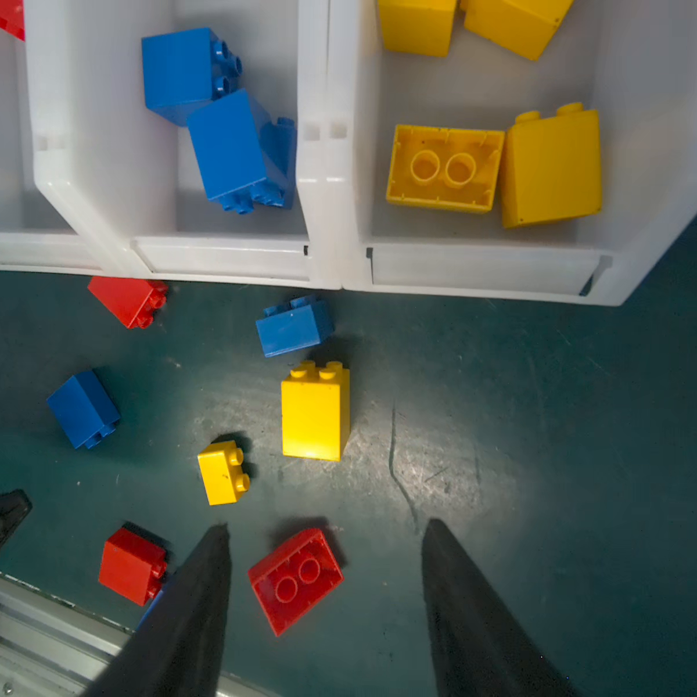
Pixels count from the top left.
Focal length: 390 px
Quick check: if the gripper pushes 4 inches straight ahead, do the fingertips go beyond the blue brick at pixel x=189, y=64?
nope

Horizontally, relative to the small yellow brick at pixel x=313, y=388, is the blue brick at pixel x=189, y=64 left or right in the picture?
left

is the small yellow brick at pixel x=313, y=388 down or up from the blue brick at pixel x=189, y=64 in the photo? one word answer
down

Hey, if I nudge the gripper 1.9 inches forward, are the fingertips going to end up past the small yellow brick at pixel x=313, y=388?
nope

